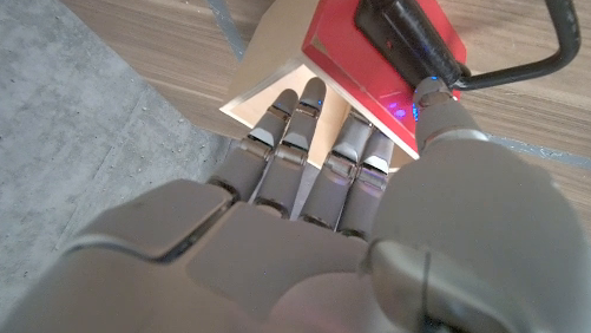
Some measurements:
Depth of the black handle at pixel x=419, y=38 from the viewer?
12.4cm
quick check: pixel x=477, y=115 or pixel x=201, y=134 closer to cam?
pixel x=477, y=115
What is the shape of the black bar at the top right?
It is bent into an open loop with a rounded corner.
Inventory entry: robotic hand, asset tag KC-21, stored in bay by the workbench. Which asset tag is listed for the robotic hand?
The robotic hand's asset tag is KC-21.
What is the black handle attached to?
The black handle is on the red panel.
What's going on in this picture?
A grey robotic hand reaches toward a pale wooden object with a red panel and a black handle, above wood-look and grey surfaces.
